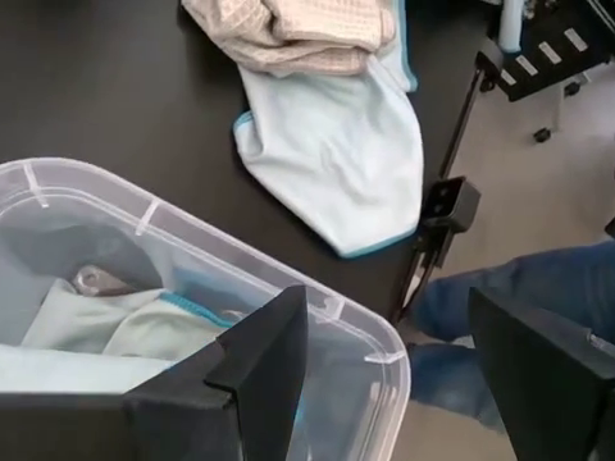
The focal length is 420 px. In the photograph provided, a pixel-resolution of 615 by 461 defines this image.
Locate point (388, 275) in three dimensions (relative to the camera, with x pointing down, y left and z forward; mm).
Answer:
(43, -77, 384)

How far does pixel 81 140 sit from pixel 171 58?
3.56 inches

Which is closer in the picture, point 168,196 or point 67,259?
point 67,259

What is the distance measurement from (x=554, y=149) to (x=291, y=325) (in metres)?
2.032

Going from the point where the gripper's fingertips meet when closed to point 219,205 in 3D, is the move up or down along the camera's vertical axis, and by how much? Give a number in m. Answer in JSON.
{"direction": "up", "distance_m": 0.040}

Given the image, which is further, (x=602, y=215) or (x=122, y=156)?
(x=602, y=215)

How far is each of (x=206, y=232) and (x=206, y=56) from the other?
22.0 cm

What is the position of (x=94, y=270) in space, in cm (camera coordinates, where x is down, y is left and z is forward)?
(2.5, 13.3, 27.3)

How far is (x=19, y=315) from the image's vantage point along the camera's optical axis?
238 millimetres

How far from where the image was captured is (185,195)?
0.321 meters

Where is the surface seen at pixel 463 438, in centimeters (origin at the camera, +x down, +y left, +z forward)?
(72.0, -53.8, 137.4)

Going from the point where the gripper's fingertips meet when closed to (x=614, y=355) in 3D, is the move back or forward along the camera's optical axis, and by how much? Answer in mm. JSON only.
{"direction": "back", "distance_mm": 46}

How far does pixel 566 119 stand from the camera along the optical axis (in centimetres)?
182.1

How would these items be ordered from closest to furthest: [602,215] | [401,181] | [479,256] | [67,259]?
1. [67,259]
2. [401,181]
3. [479,256]
4. [602,215]

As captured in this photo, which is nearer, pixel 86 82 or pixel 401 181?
pixel 86 82

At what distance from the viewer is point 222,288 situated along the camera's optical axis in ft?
0.701

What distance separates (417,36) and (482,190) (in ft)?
4.073

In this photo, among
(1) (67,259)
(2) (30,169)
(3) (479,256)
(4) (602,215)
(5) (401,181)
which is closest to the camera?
(2) (30,169)

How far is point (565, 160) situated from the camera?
5.829 feet

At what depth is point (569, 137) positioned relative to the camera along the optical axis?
1814mm

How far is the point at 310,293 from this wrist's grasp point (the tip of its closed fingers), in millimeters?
80

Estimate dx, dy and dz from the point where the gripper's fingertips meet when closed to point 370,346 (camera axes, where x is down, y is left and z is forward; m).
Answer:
(0.034, -0.009, 0.085)

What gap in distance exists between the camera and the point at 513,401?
79 millimetres

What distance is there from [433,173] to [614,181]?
2.076 meters

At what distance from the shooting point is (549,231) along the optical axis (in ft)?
5.481

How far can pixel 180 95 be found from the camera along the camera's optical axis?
325 millimetres

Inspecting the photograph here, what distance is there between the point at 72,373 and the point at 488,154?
1.640 meters
